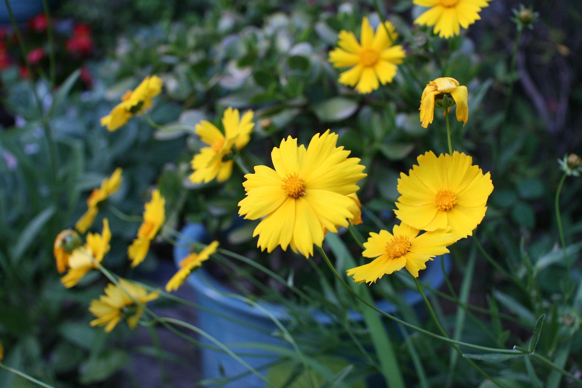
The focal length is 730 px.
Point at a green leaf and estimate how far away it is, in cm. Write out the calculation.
Location: (492, 356)
Opposite edges: (463, 356), (522, 356)
Size in pixels = 522 - 463 = 59 px
Physical size ≈ 2.6 cm
Distance from the camera = focal length · physical size / size in pixels = 730 · 2.6 / 59 = 32.2 cm
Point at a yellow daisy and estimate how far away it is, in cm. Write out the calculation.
Location: (301, 193)
Opposite edges: (257, 244), (345, 150)
Size in pixels = √((345 - 257)² + (244 - 150)²) = 129 px
Physical size ≈ 5.4 cm
Distance from the camera = focal length · physical size / size in pixels = 730 · 5.4 / 129 = 30.6 cm
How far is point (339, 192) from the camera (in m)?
0.30
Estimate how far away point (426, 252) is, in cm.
29.6
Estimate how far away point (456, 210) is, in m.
0.32
